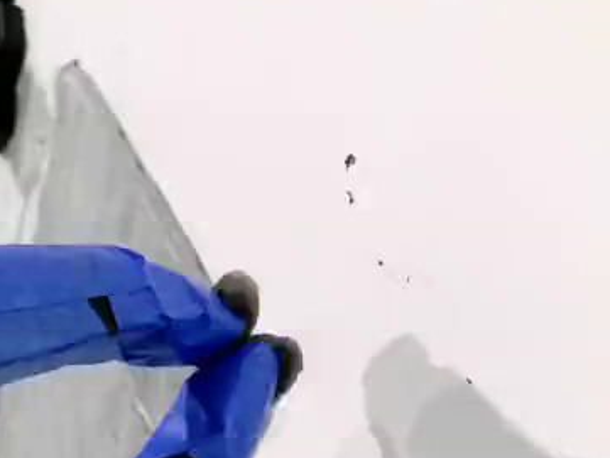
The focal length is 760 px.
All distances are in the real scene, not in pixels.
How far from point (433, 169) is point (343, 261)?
0.107 ft

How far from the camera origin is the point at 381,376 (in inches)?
6.02

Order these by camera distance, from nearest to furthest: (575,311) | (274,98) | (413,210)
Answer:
1. (575,311)
2. (413,210)
3. (274,98)

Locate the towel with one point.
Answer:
[63,377]

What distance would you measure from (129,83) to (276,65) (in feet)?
0.47

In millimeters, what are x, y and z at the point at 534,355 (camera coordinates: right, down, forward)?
(37, 20, 121)

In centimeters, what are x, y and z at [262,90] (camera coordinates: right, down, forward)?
(-1.2, -4.0, 22.2)

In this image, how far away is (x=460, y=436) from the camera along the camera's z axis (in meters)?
0.13

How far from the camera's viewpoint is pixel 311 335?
0.18 metres

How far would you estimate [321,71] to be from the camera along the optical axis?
19.5 cm

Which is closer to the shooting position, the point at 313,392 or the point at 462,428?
the point at 462,428

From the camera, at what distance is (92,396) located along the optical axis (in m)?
0.31

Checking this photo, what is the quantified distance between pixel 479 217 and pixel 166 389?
5.49 inches

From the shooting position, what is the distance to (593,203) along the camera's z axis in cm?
11.7

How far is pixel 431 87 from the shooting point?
6.13 inches

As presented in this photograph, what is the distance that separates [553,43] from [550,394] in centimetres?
5.9

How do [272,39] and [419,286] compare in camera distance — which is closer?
[419,286]

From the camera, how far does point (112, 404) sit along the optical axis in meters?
0.29
